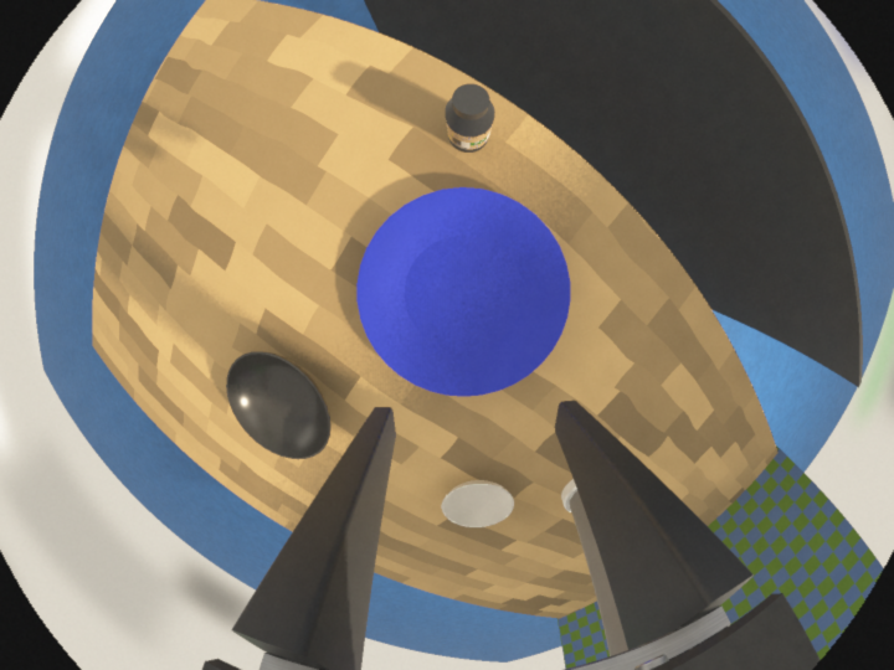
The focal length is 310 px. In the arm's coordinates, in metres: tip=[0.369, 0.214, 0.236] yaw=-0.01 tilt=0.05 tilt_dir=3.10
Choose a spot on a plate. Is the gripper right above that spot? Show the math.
Plate: at (463, 292)
Going straight down, the gripper lands at: (466, 291)
Gap right in the image: about -0.003 m
Gap up in the image: about -0.001 m
Image right, in the arm's axes = (cos(yaw), sin(yaw)) = (cos(-0.01), sin(-0.01)) = (1.000, -0.010)
Image up, in the arm's axes = (-sin(yaw), cos(yaw)) = (0.010, 1.000)
Move = gap right * image right + gap up * image up = -0.003 * (1.000, -0.010) + (-0.001) * (0.010, 1.000) = (-0.003, -0.001) m
Goal = tip + move = (0.369, 0.214) + (-0.003, -0.001) = (0.366, 0.213) m
Length of the move = sqrt((-0.003)^2 + (-0.001)^2) = 0.003 m
Lined up (within 0.02 m)? 0.003 < 0.02, so yes
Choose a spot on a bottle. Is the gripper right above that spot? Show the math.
Bottle: at (469, 118)
Going straight down, the gripper lands at: (466, 291)
Gap right in the image: about 0.003 m
Gap up in the image: about 0.164 m
Image right, in the arm's axes = (cos(yaw), sin(yaw)) = (cos(-0.01), sin(-0.01)) = (1.000, -0.010)
Image up, in the arm's axes = (-sin(yaw), cos(yaw)) = (0.010, 1.000)
Move = gap right * image right + gap up * image up = 0.003 * (1.000, -0.010) + 0.164 * (0.010, 1.000) = (0.005, 0.164) m
Goal = tip + move = (0.369, 0.214) + (0.005, 0.164) = (0.374, 0.378) m
Length of the move = sqrt(0.005^2 + 0.164^2) = 0.164 m
Lined up (within 0.02 m)? 0.164 >= 0.02, so no
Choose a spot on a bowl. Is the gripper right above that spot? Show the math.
Bowl: at (278, 405)
Going straight down, the gripper lands at: (466, 291)
Gap right in the image: about -0.277 m
Gap up in the image: about -0.162 m
Image right, in the arm's axes = (cos(yaw), sin(yaw)) = (cos(-0.01), sin(-0.01)) = (1.000, -0.010)
Image up, in the arm's axes = (-sin(yaw), cos(yaw)) = (0.010, 1.000)
Move = gap right * image right + gap up * image up = -0.277 * (1.000, -0.010) + (-0.162) * (0.010, 1.000) = (-0.279, -0.159) m
Goal = tip + move = (0.369, 0.214) + (-0.279, -0.159) = (0.090, 0.055) m
Length of the move = sqrt((-0.279)^2 + (-0.159)^2) = 0.321 m
Lined up (within 0.02 m)? 0.321 >= 0.02, so no
